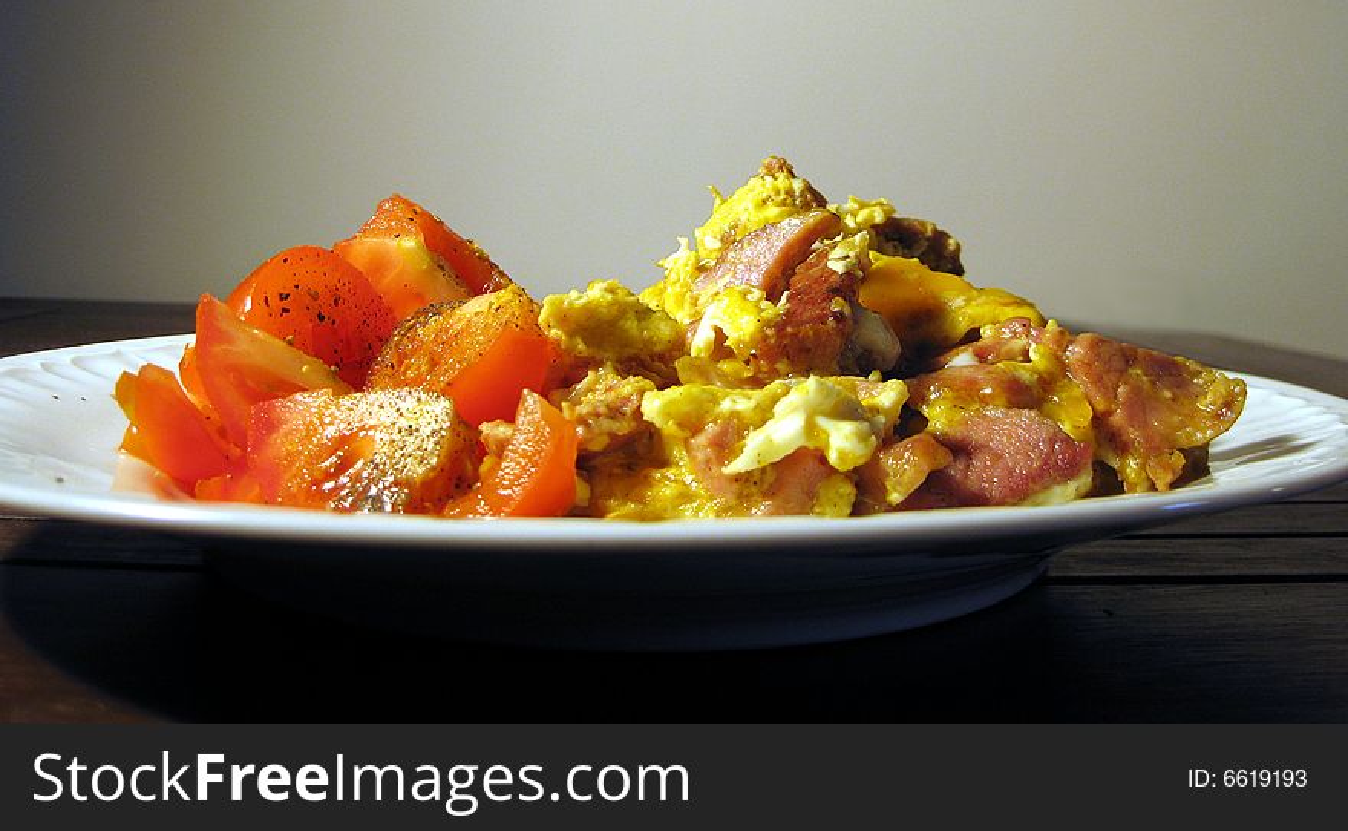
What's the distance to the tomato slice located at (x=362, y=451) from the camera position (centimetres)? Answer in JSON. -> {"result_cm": 38.0}
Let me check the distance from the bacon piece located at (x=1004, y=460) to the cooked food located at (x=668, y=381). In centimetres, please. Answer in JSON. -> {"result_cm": 6.7}
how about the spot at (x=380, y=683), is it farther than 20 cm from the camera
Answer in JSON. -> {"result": true}
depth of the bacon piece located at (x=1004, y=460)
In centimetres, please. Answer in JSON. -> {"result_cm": 38.7}
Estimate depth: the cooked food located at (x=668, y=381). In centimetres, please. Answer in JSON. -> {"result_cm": 41.6}
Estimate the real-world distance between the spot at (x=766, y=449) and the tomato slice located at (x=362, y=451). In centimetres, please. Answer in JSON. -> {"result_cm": 6.9}
